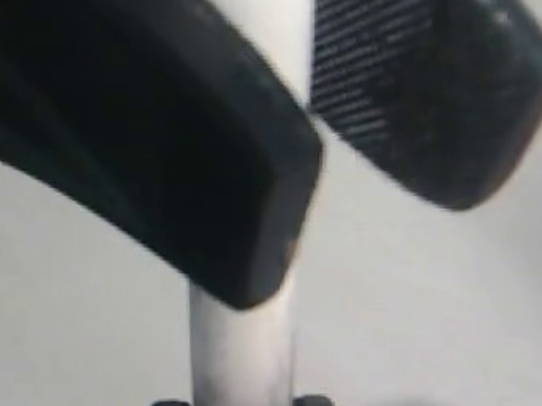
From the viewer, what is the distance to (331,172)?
0.530 metres

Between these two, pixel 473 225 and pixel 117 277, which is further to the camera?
pixel 117 277

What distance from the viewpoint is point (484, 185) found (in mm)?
124

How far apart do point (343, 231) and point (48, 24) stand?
40.1 cm

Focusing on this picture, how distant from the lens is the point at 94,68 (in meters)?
0.090

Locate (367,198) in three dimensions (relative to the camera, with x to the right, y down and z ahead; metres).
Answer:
(0.061, -0.003, 0.500)

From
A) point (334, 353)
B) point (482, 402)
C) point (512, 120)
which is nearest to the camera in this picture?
point (512, 120)

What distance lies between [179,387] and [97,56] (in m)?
0.373

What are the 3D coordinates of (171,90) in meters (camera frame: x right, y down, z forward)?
(-0.011, -0.012, 0.084)

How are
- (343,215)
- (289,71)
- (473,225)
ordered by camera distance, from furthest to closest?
1. (343,215)
2. (473,225)
3. (289,71)

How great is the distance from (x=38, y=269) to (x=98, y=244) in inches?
1.96

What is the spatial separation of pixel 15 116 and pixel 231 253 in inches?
1.44

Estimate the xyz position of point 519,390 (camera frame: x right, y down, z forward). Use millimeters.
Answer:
(115, 88, 367)

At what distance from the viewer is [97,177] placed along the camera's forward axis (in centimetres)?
9.9

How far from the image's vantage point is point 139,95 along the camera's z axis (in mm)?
88

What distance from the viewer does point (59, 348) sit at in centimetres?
49.9

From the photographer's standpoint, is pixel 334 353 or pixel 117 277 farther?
pixel 117 277

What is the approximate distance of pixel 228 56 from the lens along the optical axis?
0.081 metres

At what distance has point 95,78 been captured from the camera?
9.1 cm

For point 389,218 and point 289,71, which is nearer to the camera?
point 289,71

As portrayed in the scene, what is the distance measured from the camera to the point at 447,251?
44.4cm
